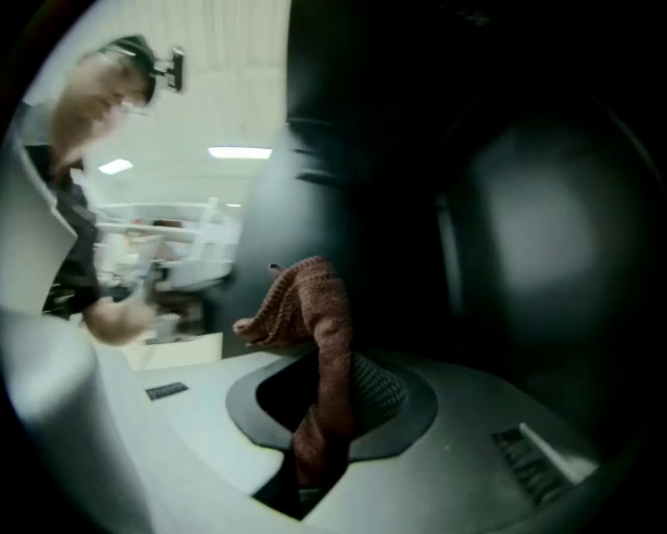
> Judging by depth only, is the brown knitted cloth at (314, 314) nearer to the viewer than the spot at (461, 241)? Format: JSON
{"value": true}
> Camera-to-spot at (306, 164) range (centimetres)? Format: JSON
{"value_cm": 21.7}
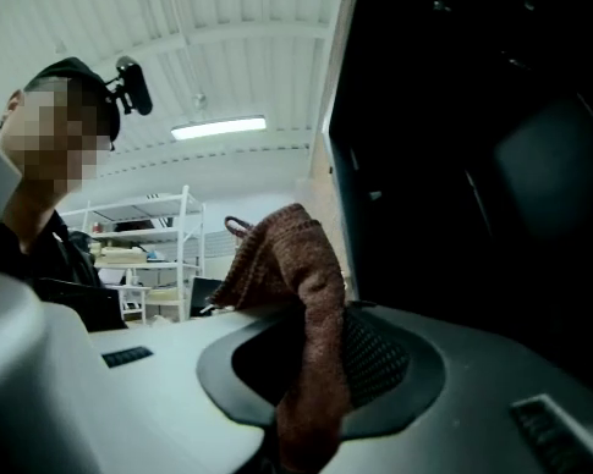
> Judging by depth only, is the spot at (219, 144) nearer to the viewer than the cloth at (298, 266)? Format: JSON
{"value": false}
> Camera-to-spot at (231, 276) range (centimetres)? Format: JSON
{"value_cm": 11.5}
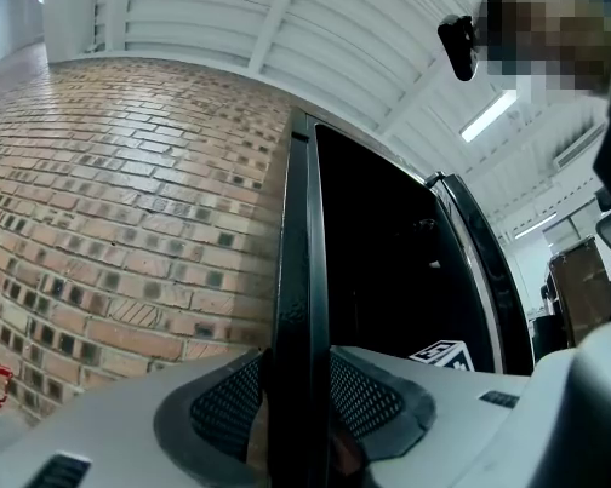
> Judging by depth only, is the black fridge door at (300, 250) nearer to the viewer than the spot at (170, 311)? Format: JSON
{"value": true}
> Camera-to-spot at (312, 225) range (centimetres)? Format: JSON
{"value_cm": 13.5}
